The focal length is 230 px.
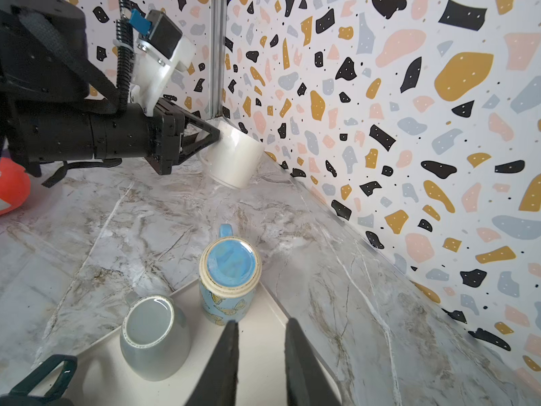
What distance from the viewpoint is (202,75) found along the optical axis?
2.286ft

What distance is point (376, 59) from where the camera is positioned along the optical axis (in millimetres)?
411

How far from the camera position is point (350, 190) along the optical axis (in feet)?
1.79

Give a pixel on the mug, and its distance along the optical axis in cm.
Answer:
[233, 159], 34.0 cm

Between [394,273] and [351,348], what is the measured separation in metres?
0.20

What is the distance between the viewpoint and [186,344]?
298 millimetres

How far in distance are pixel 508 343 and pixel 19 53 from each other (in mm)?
744

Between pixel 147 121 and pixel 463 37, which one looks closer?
pixel 147 121

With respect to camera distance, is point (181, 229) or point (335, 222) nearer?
point (181, 229)

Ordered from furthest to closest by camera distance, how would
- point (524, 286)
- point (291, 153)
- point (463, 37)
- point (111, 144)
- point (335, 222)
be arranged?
point (291, 153) > point (335, 222) > point (524, 286) > point (463, 37) > point (111, 144)

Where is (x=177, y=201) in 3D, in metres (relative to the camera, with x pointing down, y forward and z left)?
(-0.003, 0.495, 0.207)

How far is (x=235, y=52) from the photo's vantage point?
2.106ft

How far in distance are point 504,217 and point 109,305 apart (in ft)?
2.06

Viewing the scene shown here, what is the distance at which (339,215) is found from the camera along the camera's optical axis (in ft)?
1.94

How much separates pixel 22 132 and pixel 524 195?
59.7 cm

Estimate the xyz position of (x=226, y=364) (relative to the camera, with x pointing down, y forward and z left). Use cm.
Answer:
(4.6, 6.9, 1.4)

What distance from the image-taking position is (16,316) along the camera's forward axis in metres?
0.31

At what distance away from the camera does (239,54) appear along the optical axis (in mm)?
633
